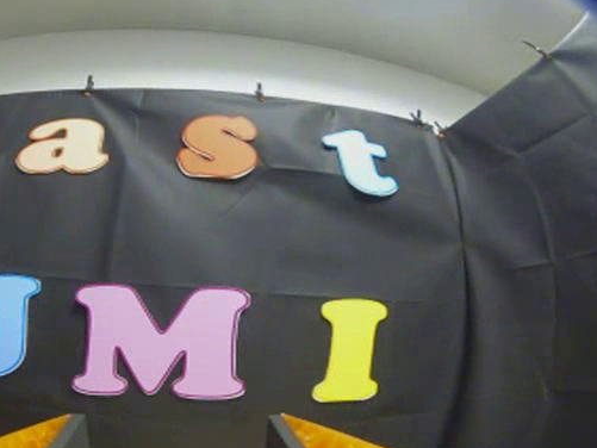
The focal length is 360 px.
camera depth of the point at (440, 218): 95.4cm.
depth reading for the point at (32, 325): 53.7cm.
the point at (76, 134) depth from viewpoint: 72.1cm.
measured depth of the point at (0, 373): 46.9cm.
